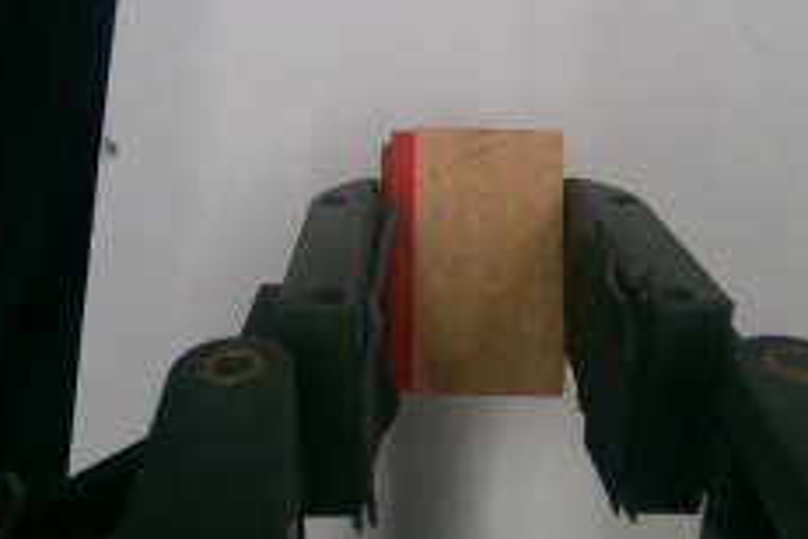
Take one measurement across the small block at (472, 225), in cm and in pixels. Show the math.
Actual size ≈ 2.9 cm
Edges: (472, 131), (472, 393)
Size in the image = 393 - 131 = 262 px
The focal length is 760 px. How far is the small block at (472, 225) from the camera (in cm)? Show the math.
Distance = focal length × actual size / size in the image = 760 × 2.9 / 262 = 8.4 cm
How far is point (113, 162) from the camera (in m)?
0.131
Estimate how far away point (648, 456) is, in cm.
7.3
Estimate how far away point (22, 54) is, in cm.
23.4
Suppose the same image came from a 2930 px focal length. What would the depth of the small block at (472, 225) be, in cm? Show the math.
Distance = focal length × actual size / size in the image = 2930 × 2.9 / 262 = 32.4 cm
